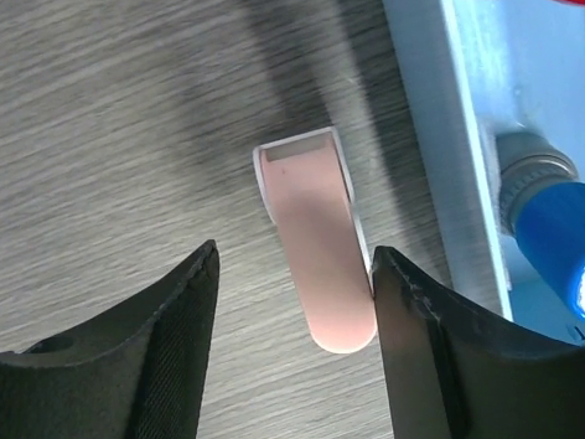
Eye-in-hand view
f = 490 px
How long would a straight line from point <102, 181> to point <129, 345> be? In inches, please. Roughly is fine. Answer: 4 in
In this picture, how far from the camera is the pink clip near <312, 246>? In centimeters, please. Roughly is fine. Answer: 14 cm
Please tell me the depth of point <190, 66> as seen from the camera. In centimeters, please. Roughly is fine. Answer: 15 cm
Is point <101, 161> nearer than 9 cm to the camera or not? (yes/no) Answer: no
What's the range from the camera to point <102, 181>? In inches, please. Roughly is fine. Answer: 7 in
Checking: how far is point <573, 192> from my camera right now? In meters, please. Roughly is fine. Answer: 0.13 m
